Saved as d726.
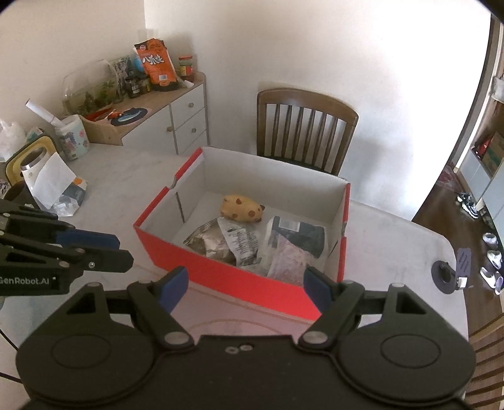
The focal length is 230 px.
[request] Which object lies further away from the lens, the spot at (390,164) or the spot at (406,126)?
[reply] The spot at (390,164)
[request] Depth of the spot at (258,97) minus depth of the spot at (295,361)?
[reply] 904 millimeters
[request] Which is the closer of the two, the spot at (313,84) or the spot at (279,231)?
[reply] The spot at (279,231)
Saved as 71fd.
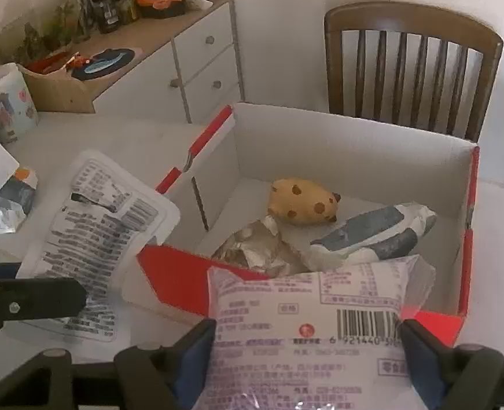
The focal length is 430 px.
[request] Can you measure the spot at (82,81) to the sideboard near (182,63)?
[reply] 285 millimeters
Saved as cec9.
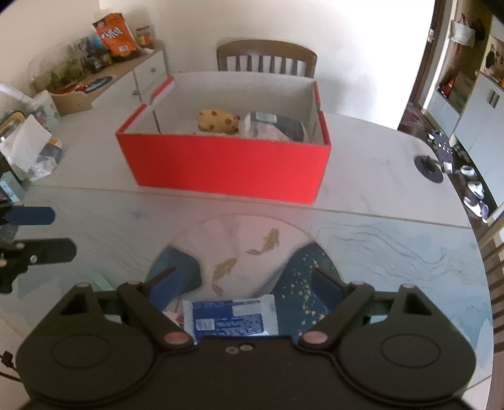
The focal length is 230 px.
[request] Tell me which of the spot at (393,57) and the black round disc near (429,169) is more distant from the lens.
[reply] The spot at (393,57)
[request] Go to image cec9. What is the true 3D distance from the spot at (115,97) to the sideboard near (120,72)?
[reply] 129 millimeters
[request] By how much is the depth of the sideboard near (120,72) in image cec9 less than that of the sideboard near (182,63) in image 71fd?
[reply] 317 millimeters
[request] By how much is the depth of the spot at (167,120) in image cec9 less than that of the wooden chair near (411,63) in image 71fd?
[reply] 643 millimeters
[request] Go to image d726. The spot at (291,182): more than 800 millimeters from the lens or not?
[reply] No
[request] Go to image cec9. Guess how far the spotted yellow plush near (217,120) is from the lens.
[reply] 397 millimeters
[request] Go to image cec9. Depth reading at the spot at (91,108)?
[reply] 569 millimeters
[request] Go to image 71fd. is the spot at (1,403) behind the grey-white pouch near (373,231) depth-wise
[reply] No
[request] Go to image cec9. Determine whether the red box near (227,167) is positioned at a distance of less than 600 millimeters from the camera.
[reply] Yes
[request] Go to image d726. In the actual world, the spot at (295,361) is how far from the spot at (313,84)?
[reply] 1080 millimeters
